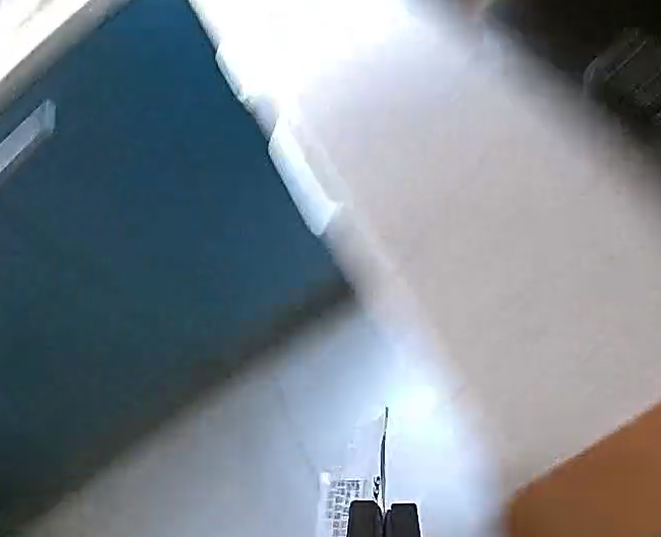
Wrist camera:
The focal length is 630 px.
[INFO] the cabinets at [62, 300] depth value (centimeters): 92.0
